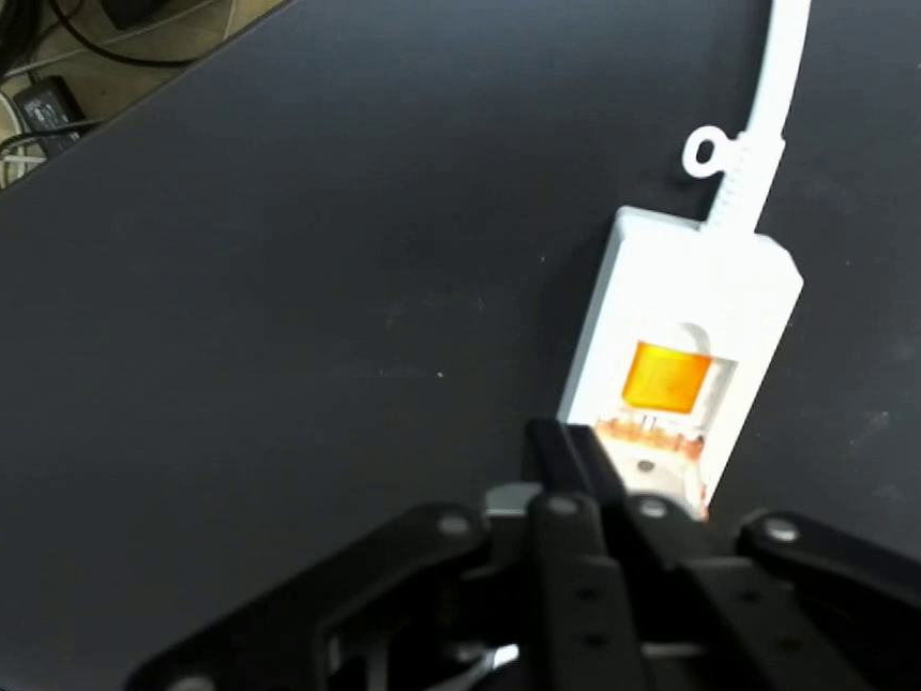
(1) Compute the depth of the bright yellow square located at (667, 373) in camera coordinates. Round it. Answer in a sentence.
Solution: The bright yellow square located at (667, 373) lies at roughly 0.23 m from the camera.
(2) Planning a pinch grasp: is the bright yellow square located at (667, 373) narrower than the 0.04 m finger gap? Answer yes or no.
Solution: Yes.
